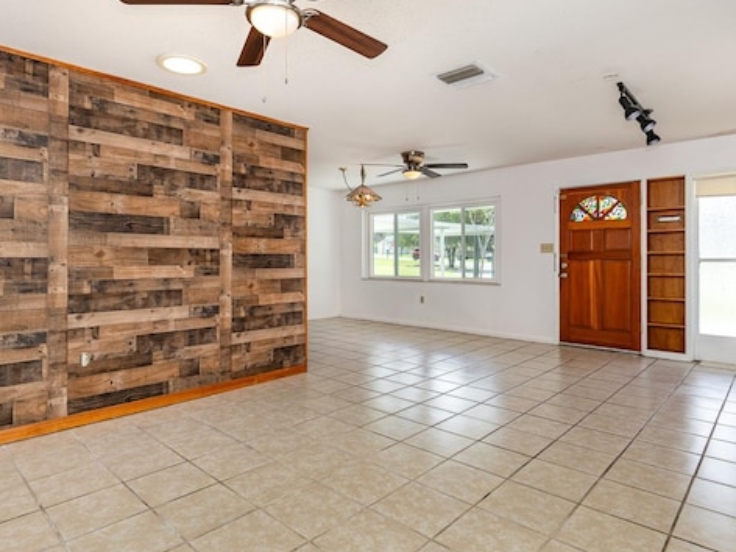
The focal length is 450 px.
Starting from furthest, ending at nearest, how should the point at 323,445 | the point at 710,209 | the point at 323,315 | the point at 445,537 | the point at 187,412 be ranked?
the point at 323,315 > the point at 710,209 > the point at 187,412 > the point at 323,445 > the point at 445,537

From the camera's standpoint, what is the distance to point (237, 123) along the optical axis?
4075 millimetres

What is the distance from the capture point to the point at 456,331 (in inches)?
291

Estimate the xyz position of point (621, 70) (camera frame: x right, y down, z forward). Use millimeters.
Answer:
(1828, -1491, 3296)

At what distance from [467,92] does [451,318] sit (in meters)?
4.44

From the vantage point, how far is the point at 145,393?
3.52 m

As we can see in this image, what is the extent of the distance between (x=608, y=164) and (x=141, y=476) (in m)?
6.11

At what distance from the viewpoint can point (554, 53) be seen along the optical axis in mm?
2994

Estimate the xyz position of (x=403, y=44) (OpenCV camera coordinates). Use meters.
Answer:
(0.22, -1.48, 2.82)

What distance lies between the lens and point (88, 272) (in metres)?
3.19

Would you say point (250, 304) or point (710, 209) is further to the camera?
point (710, 209)

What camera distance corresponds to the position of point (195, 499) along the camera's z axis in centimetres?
224

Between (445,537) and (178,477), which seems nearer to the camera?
(445,537)

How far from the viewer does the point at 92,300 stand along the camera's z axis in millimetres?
3213

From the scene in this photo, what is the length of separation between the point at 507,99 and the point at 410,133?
4.20ft

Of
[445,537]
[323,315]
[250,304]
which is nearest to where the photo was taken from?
[445,537]

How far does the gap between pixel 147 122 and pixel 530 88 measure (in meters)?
3.09

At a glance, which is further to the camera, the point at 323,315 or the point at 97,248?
the point at 323,315

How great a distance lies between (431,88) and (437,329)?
4.72 m

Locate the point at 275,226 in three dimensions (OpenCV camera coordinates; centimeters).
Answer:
(-93, -49, 440)

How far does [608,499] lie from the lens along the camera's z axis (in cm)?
235

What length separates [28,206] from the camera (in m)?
2.91

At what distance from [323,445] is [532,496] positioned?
1254mm
